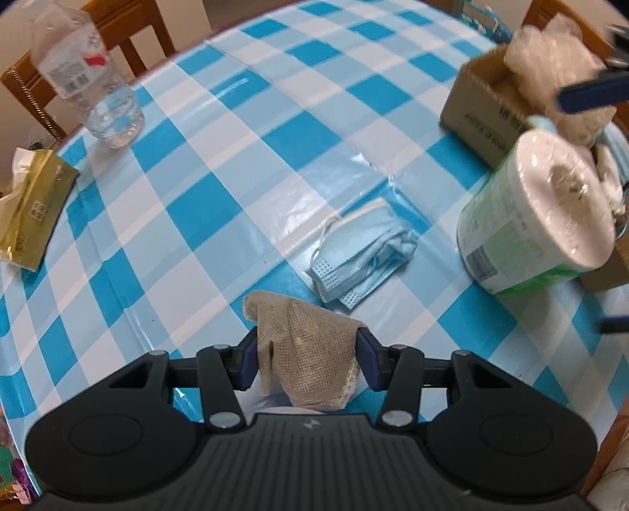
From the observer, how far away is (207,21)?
1305 millimetres

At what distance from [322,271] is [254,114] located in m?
0.187

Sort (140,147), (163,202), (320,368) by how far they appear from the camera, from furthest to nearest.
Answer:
(140,147) → (163,202) → (320,368)

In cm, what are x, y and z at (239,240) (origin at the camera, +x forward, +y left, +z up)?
(22.7, 5.7, 1.8)

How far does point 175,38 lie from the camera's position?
1.274 m

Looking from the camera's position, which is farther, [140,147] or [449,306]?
[140,147]

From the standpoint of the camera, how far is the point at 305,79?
0.916ft

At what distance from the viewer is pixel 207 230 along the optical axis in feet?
0.759

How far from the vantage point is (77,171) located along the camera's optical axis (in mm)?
256

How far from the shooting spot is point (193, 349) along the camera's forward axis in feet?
0.669

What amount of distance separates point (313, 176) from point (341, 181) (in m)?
0.025

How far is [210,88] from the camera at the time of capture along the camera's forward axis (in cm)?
28.4

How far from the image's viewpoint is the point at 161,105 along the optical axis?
28.2cm

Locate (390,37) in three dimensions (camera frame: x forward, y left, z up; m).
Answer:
(0.307, -0.110, 0.315)

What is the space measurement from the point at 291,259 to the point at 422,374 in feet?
0.505

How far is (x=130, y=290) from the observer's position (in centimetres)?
21.9

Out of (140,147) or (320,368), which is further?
(140,147)

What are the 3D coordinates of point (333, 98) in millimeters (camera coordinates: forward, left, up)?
(269, -23, 170)

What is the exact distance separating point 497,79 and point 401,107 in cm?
15.3

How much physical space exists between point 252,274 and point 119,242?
139mm

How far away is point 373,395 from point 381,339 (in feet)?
0.135

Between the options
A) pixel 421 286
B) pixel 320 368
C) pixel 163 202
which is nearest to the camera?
pixel 320 368

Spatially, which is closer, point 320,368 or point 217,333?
point 320,368
